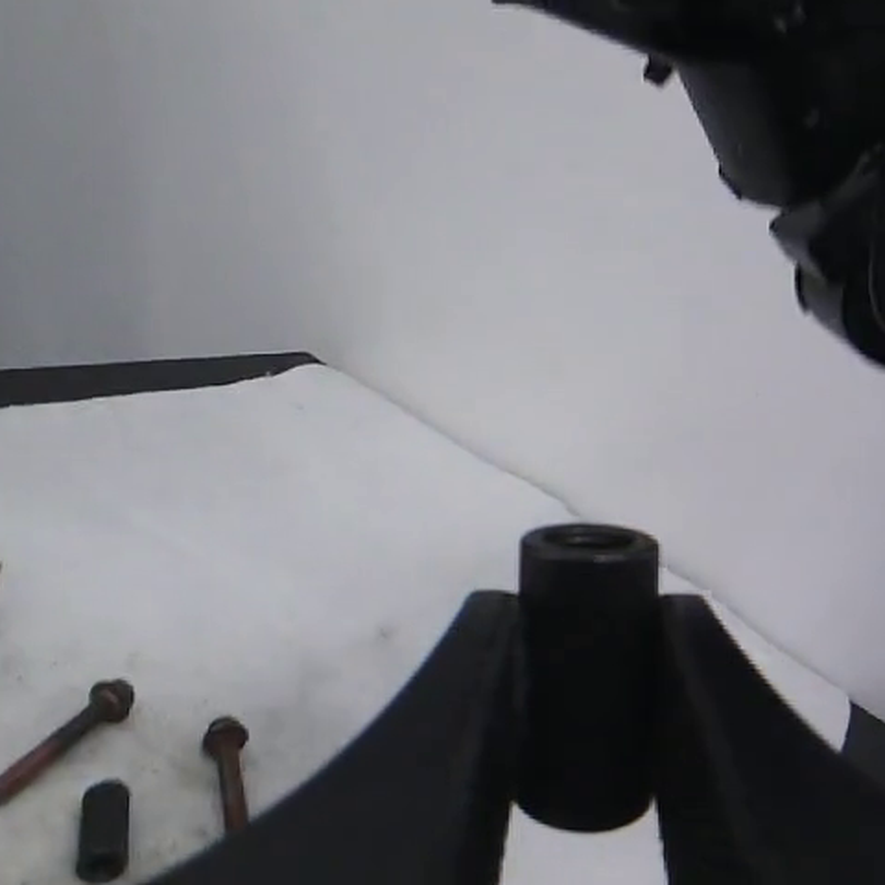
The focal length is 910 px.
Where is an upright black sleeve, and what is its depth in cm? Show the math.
Pixel: (583, 725)
Opposite edges: (589, 832), (591, 524)
Apparent size = √((591 − 589)² + (832 − 524)²) = 308 px
True size ≈ 3.5 cm
Distance = focal length × true size ÷ apparent size = 910 × 3.5 ÷ 308 = 10.3 cm
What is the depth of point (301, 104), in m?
0.88
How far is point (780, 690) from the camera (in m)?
0.72
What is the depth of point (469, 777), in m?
0.08
